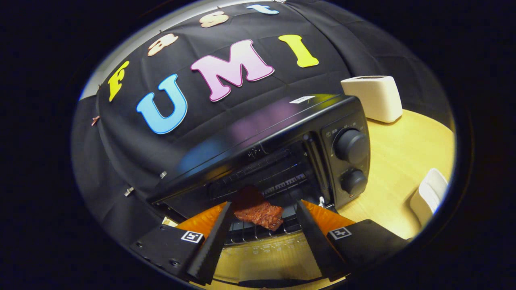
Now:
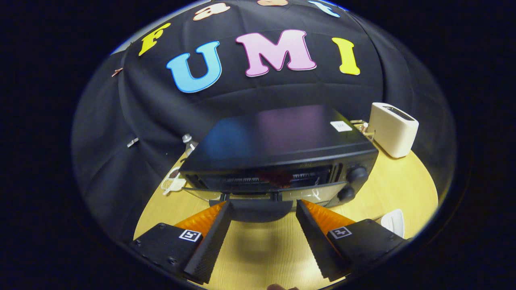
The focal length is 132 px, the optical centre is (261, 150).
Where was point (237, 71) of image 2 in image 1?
[201, 100]
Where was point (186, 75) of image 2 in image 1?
[157, 116]
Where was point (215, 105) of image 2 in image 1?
[192, 140]
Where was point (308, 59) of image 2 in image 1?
[264, 66]
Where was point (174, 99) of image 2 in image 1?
[153, 143]
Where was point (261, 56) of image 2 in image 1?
[218, 77]
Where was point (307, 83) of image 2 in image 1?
[274, 90]
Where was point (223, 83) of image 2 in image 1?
[193, 116]
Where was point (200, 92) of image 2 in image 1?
[174, 131]
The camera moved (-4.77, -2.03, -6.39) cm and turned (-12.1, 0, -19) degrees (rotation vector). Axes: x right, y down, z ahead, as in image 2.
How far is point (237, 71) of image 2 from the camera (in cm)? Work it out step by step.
Same point in image 1: (201, 100)
Lens distortion: too large to triangulate
Estimated depth: about 53.9 cm
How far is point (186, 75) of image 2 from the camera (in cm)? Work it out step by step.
Same point in image 1: (157, 116)
Lens distortion: too large to triangulate
Estimated depth: about 52.1 cm
